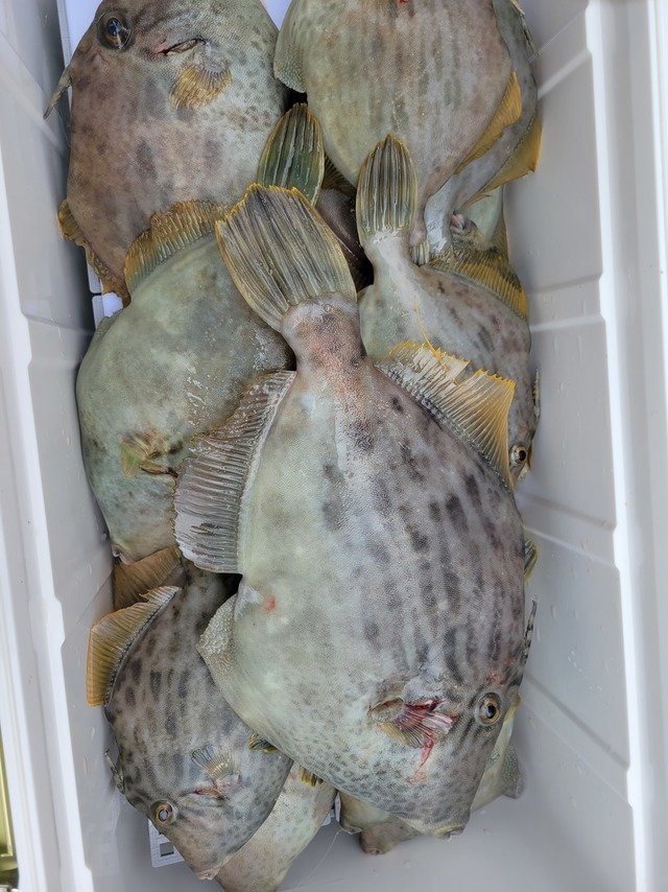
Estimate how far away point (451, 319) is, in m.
0.423
